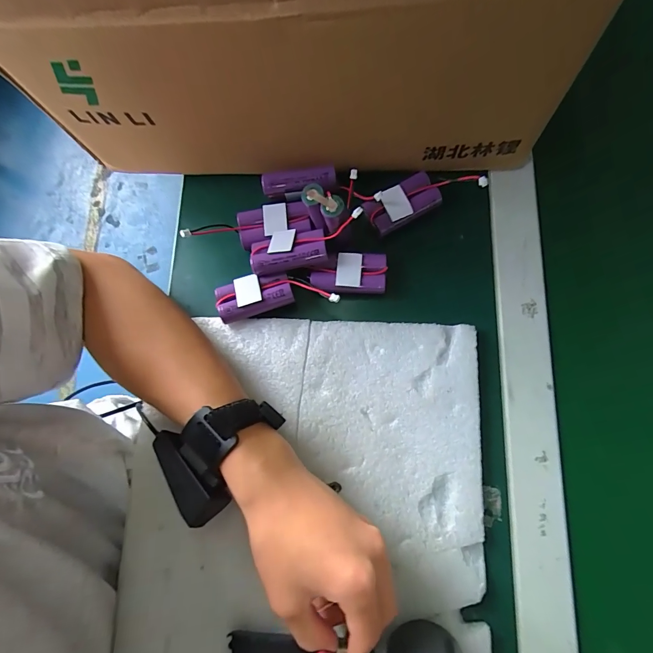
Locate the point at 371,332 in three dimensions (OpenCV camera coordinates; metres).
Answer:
(0.039, 0.006, 0.311)

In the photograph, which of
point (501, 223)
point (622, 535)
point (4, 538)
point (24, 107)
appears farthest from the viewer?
point (24, 107)

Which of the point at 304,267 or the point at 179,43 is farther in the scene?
the point at 304,267

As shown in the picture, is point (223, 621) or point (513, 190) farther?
point (513, 190)

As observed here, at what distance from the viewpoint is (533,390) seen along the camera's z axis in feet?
0.975

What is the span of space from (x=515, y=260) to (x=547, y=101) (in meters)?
0.120

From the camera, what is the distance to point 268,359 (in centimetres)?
31.0

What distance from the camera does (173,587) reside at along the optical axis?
0.878 ft

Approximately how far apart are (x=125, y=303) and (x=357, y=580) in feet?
0.796

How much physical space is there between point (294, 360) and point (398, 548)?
0.546ft

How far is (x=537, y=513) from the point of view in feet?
0.904

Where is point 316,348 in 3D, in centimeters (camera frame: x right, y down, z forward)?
(-0.9, 2.0, 31.0)

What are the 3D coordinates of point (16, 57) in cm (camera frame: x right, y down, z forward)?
(-20.5, -17.7, 25.0)

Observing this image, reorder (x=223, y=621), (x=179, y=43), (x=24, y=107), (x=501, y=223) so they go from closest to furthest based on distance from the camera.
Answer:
(x=179, y=43) < (x=223, y=621) < (x=501, y=223) < (x=24, y=107)

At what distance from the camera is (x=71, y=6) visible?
8.26 inches

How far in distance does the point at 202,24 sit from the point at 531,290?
1.011 ft

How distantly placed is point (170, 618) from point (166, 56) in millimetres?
392

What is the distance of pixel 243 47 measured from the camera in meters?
0.234

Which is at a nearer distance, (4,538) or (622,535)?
(4,538)

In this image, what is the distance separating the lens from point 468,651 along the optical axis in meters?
0.243

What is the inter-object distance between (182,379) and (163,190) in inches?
43.14

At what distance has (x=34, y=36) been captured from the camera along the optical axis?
230 mm

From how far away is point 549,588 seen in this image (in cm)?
26.1
